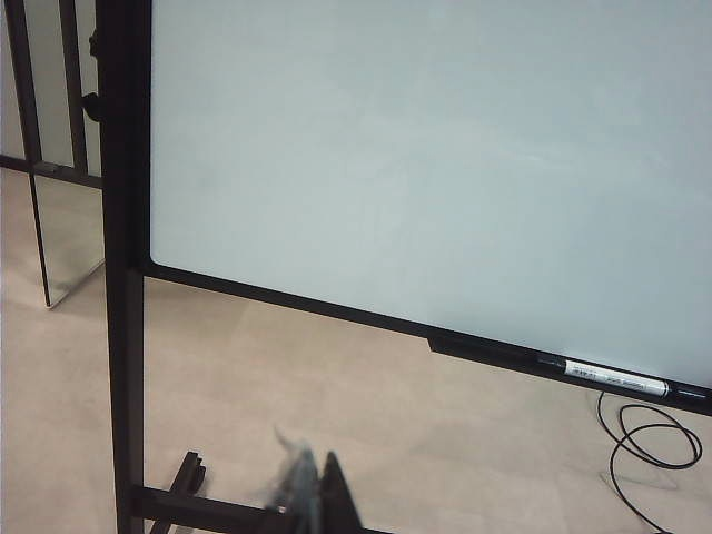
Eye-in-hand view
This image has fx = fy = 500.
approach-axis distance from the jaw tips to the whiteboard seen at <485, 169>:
14.0 inches
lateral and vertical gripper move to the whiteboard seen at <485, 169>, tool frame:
4.3 inches right / 2.2 inches down
